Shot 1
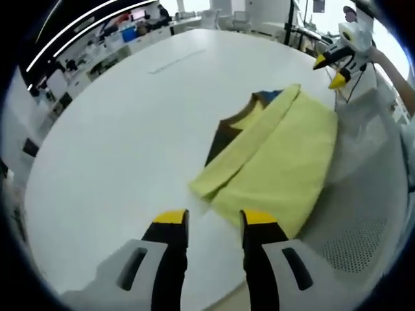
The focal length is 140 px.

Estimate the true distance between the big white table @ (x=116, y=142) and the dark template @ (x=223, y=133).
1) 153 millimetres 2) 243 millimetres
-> 2)
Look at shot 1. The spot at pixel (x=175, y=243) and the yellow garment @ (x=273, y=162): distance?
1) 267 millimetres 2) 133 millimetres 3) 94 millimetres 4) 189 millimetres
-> 4)
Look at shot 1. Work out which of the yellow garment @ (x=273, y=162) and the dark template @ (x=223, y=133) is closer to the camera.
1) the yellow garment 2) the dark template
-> 1)
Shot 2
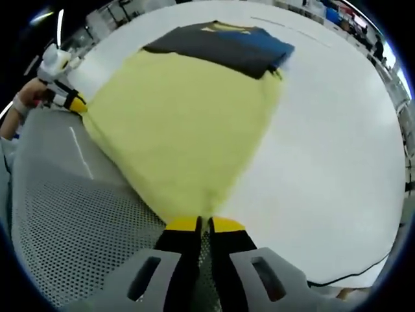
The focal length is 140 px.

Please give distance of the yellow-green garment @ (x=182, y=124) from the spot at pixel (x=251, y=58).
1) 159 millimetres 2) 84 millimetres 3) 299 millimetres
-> 1)
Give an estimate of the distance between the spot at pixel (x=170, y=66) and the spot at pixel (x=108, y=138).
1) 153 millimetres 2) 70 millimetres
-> 1)
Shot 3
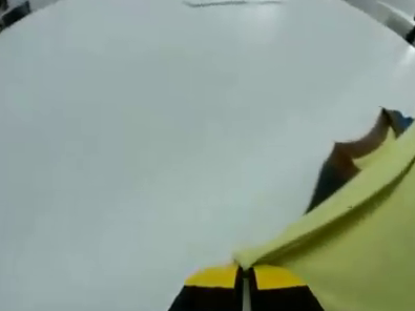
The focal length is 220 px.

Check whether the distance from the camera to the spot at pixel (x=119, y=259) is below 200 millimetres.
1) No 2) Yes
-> 2)
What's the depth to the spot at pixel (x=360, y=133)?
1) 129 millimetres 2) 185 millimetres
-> 2)
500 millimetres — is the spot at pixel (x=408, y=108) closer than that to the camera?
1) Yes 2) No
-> 1)
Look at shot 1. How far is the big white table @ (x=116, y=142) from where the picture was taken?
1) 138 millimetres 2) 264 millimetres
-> 2)
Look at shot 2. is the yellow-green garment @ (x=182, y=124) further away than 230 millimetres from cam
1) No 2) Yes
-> 1)
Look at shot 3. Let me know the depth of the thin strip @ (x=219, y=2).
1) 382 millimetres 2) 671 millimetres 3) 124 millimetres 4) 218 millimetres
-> 1)
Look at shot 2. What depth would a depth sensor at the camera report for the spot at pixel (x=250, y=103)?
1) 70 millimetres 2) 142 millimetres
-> 2)
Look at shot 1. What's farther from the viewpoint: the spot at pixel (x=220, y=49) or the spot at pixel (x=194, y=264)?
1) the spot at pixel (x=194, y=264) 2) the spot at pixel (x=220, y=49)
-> 2)
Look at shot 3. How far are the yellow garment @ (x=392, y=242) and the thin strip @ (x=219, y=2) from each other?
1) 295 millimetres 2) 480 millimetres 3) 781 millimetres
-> 2)
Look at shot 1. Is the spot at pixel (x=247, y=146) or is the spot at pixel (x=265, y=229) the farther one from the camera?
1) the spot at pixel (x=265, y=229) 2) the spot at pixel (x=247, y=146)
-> 2)
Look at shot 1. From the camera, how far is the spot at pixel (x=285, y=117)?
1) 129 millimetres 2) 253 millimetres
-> 2)
